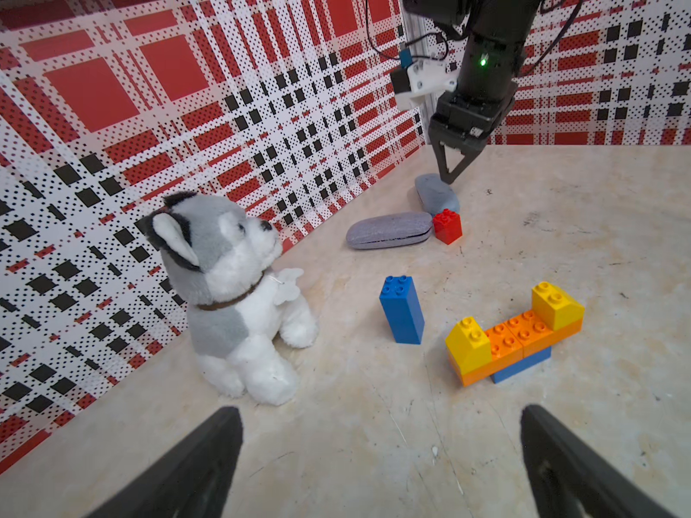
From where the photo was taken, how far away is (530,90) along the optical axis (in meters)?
0.628

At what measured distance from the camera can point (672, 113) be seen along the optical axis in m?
0.474

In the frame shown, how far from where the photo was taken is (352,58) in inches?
26.24

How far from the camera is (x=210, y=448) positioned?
0.088 meters

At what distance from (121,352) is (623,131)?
1033 mm

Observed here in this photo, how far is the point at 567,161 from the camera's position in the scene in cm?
51.1

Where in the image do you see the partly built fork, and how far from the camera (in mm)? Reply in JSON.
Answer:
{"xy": [515, 336], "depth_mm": 264}

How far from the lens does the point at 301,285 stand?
0.525 m

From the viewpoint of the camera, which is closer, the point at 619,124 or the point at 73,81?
the point at 73,81

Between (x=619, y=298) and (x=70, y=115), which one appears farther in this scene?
(x=70, y=115)

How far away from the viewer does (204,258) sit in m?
0.295

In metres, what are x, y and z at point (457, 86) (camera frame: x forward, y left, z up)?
(0.323, -0.131, 0.188)

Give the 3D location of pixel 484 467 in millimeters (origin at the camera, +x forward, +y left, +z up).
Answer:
(234, -118, -164)

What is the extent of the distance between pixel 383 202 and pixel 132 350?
0.535 metres

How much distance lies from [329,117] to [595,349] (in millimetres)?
632

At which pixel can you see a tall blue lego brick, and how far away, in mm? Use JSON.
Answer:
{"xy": [402, 309], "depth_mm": 317}

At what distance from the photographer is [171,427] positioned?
0.398 meters

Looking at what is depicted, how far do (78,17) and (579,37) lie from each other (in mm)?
814

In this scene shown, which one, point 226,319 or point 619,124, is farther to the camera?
point 619,124
